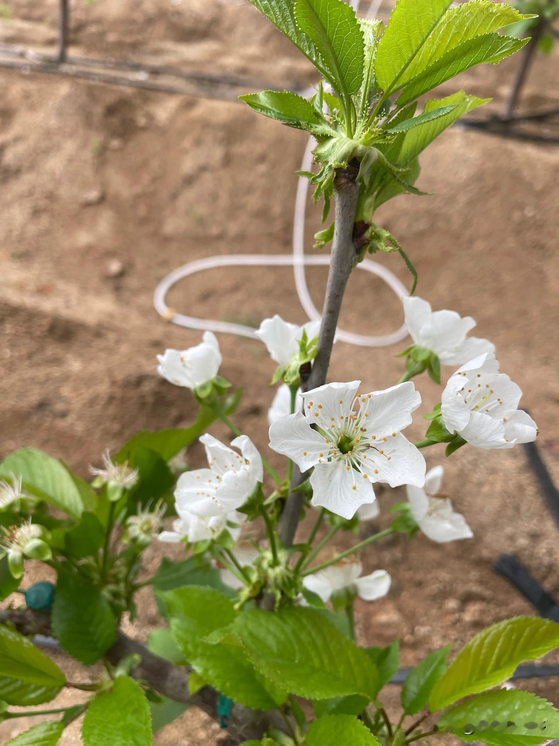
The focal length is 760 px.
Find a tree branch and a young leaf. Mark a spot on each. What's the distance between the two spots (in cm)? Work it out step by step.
Tree branch: at (329, 319), depth: about 18.2 cm
Young leaf: at (308, 651), depth: about 19.8 cm
Difference across the image: about 8.6 cm
Depth difference = 19.8 - 18.2 = 1.6 cm
Straight-line distance = sqrt(difference across the image^2 + depth difference^2) = sqrt(8.6^2 + 1.6^2) = 8.7 cm
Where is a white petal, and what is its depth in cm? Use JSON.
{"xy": [340, 489], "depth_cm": 16.4}
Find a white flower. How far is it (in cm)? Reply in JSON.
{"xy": [352, 443], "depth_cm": 17.4}
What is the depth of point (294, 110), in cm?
15.5
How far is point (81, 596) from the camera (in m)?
0.226
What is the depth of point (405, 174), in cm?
16.4
